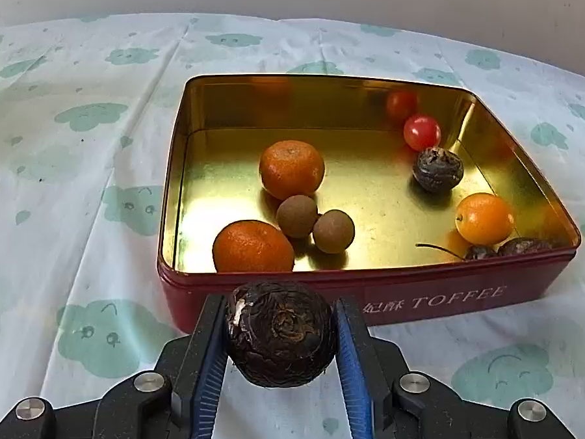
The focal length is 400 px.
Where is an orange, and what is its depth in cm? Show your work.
Pixel: (290, 165)
Endpoints: (260, 175), (323, 161)
Span in pixels = sqrt((323 - 260)**2 + (175 - 161)**2) = 65 px
True span ~ 4.1 cm
Distance = focal length * true span / span in pixels = 400 * 4.1 / 65 = 25.2 cm
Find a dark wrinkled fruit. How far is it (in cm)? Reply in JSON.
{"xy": [283, 332], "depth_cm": 10.2}
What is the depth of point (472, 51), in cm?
50.5
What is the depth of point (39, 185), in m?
0.255
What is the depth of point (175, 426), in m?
0.067
